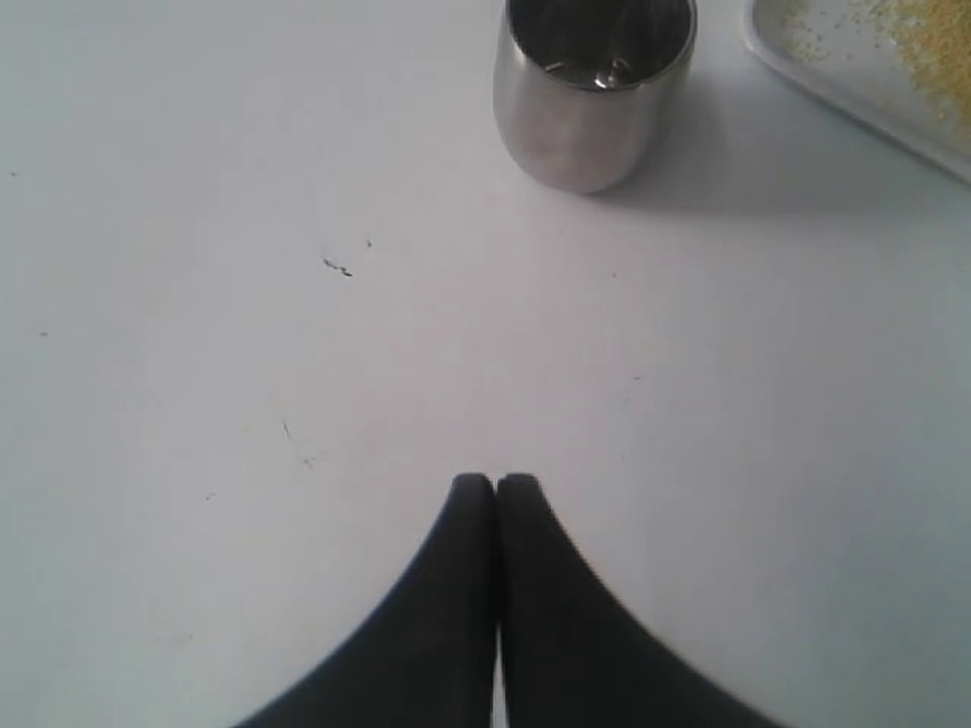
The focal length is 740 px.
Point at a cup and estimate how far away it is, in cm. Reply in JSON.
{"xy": [592, 72], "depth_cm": 32.5}
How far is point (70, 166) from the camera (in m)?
0.333
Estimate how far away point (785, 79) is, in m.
0.354
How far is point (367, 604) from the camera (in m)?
0.264
